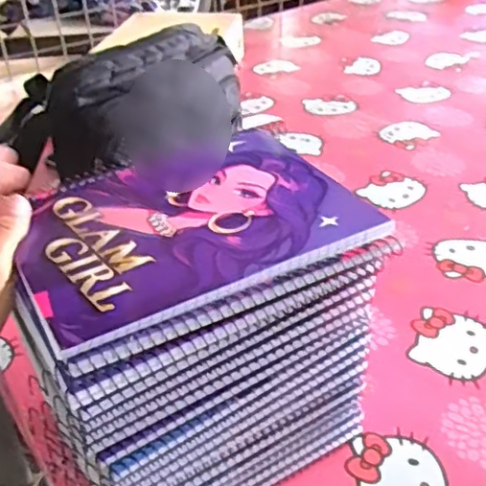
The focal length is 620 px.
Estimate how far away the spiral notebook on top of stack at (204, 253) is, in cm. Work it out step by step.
Edge pixels: (20, 292), (325, 174)
Actual span ≈ 19.6 cm
Span in the image = √((325 - 20)² + (292 - 174)²) = 327 px
Depth = focal length × actual span / span in the image = 620 × 19.6 / 327 = 37.2 cm
